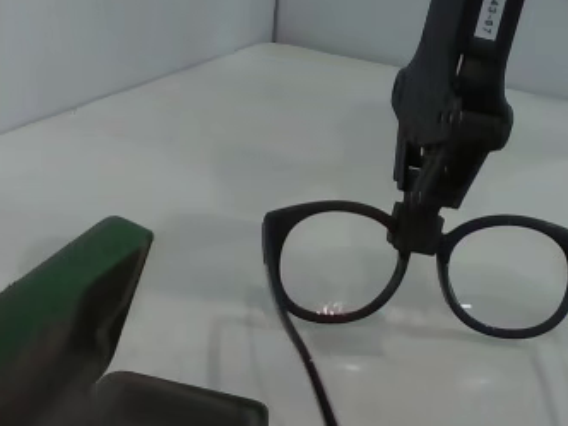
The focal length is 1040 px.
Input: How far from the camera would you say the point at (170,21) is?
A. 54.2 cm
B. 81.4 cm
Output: B
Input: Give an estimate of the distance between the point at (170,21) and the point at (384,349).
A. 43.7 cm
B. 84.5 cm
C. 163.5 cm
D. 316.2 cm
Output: A
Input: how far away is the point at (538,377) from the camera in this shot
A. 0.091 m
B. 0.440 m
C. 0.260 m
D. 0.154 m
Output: B
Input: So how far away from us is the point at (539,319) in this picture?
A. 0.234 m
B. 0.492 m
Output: B
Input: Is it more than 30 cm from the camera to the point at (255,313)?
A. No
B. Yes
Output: B
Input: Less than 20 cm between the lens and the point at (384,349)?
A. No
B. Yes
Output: A
